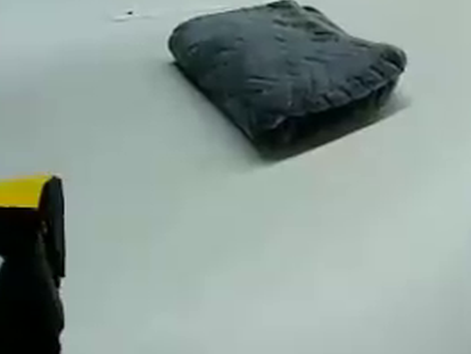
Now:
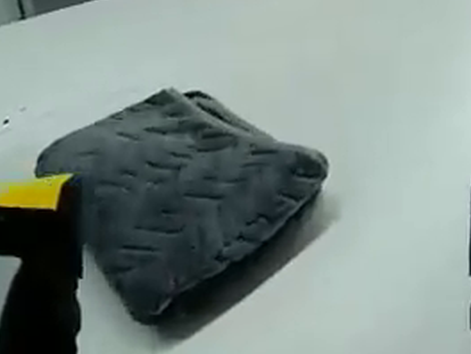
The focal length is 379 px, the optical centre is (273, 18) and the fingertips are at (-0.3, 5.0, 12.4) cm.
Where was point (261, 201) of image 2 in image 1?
[358, 69]
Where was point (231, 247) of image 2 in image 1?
[334, 93]
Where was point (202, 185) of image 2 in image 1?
[314, 54]
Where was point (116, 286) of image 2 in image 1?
[241, 104]
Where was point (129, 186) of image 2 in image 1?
[261, 45]
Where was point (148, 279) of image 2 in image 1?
[272, 99]
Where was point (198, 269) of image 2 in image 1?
[310, 100]
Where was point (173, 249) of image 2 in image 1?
[293, 84]
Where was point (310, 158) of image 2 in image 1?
[395, 52]
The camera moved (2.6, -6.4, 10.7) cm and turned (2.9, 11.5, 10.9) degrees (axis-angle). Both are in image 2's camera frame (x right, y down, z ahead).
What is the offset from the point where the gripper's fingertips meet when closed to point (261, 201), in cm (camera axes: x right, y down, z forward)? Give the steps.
In image 1: (358, 69)
Lens distortion: too large to triangulate
Depth ~ 22.5 cm
Right of the camera ~ -0.8 cm
Down from the camera ~ 11.8 cm
Offset = (right, down, depth) - fingertips = (-0.8, 11.8, 22.5) - (-0.3, 5.0, 12.4) = (-0.5, 6.8, 10.1) cm
Between the fingers? no
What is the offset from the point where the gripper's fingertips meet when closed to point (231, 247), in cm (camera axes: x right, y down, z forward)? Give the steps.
In image 1: (334, 93)
Lens distortion: too large to triangulate
Depth ~ 19.2 cm
Right of the camera ~ -2.5 cm
Down from the camera ~ 13.4 cm
Offset = (right, down, depth) - fingertips = (-2.5, 13.4, 19.2) - (-0.3, 5.0, 12.4) = (-2.2, 8.4, 6.8) cm
Between the fingers? no
